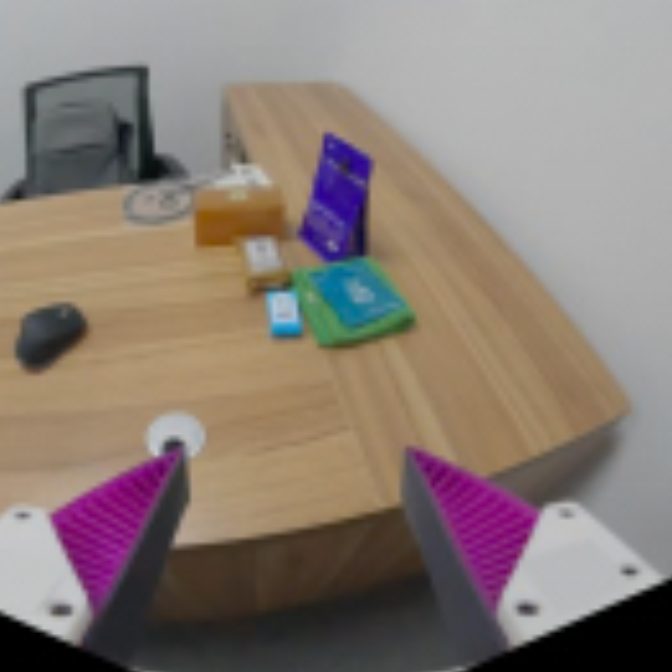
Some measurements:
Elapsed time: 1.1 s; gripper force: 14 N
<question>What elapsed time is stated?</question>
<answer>1.1 s</answer>
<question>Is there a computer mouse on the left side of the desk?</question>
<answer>Yes, a dark computer mouse is on the left side of the desk.</answer>
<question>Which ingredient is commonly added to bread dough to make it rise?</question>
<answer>Yeast</answer>
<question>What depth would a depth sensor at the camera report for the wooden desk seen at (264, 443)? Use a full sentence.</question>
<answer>From where the picture was taken, the wooden desk seen at (264, 443) is about 505 millimeters away.</answer>
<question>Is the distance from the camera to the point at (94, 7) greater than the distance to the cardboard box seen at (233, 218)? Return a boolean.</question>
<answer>true</answer>
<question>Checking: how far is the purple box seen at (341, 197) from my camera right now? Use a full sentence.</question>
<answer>Measured from the camera, the purple box seen at (341, 197) is 690 millimeters away.</answer>
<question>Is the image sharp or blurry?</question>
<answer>Somewhat blurry</answer>
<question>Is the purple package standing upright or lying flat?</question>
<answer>Standing upright</answer>
